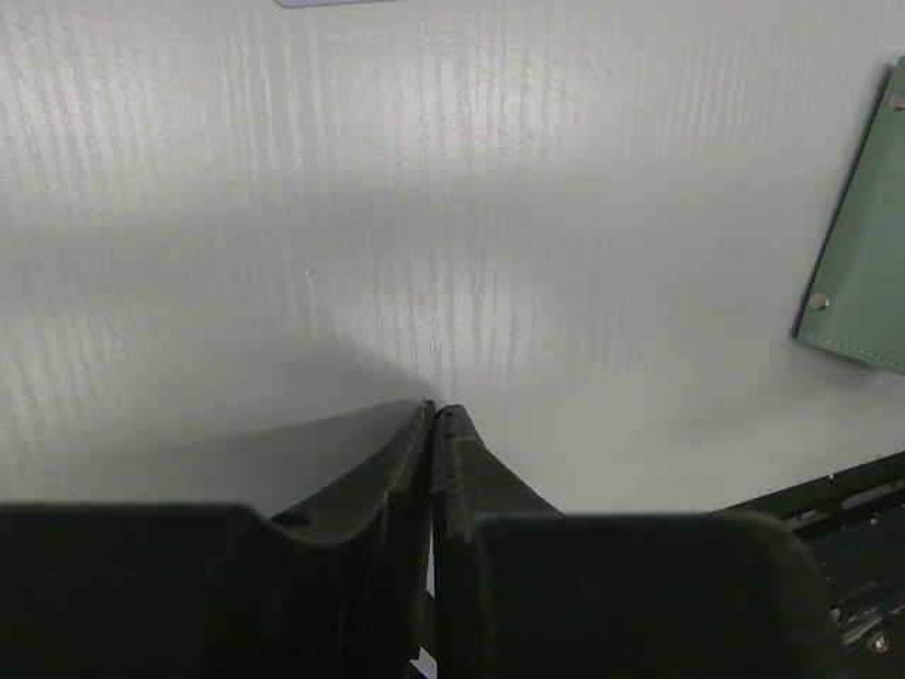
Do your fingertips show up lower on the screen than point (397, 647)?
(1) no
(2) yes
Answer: (1)
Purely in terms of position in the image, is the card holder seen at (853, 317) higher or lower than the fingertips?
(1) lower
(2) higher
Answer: (2)
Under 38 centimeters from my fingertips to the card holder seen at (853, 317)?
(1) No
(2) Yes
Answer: (2)
